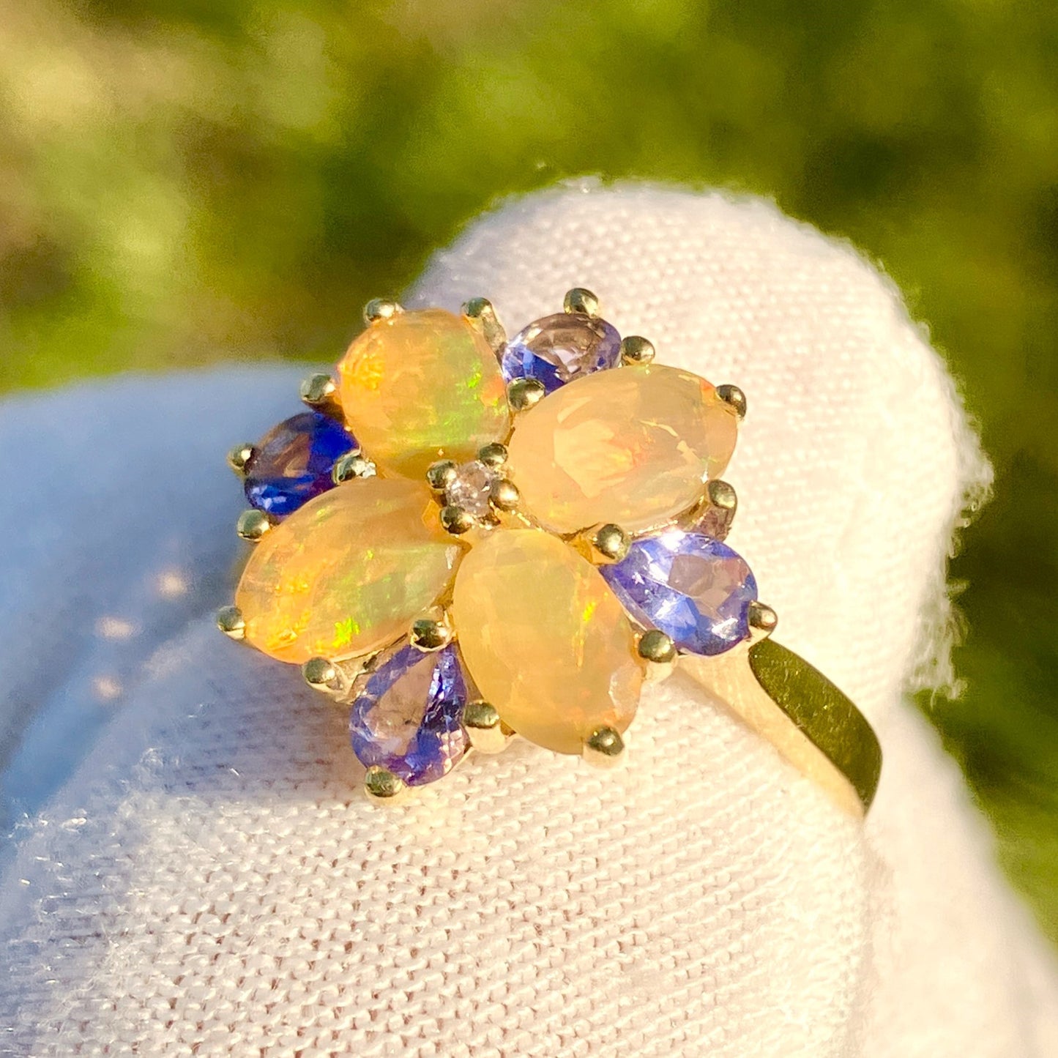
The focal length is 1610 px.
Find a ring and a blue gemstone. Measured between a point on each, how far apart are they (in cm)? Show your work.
Ring: pixel (518, 553), depth ≈ 4.6 cm
Blue gemstone: pixel (686, 589), depth ≈ 4.7 cm
Gap across the image ≈ 0.5 cm
Depth gap = 4.7 − 4.6 = 0.1 cm
Straight-line distance = √(gap across the image² + depth gap²) = √(0.5² + 0.1²) = 0.5 cm
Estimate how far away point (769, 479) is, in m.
0.054
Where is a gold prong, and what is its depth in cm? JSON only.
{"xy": [716, 510], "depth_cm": 4.8}
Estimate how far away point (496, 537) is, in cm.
4.7
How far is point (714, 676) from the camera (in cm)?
5.0
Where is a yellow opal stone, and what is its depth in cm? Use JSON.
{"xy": [620, 449], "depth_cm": 4.7}
